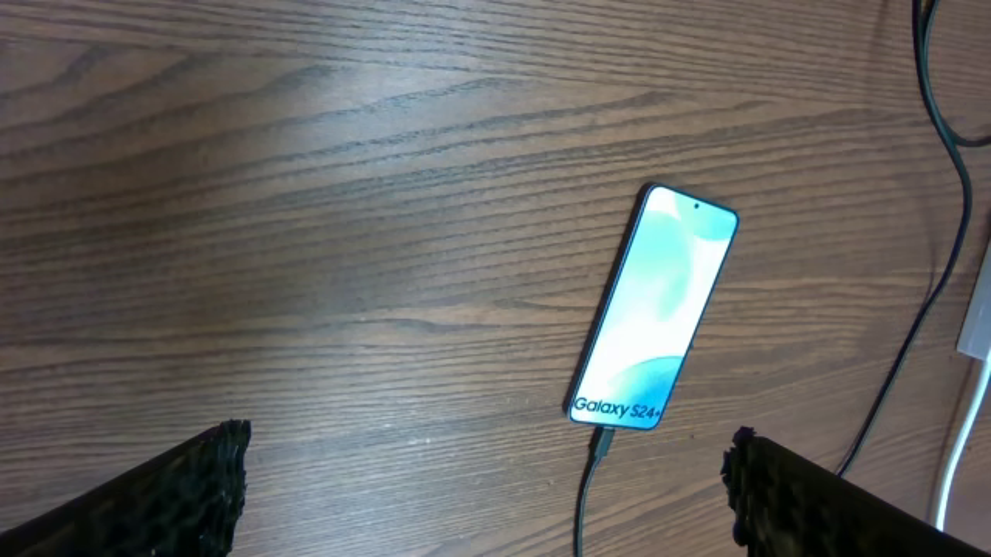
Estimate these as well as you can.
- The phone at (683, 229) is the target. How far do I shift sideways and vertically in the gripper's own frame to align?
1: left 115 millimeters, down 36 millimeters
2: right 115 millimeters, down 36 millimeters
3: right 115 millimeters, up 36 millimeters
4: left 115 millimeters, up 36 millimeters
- 2
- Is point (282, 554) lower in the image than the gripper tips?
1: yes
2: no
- 1
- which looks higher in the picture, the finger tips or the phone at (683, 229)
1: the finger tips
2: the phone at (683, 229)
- 2
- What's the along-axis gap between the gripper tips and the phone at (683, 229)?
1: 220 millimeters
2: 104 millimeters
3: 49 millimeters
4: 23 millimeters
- 1
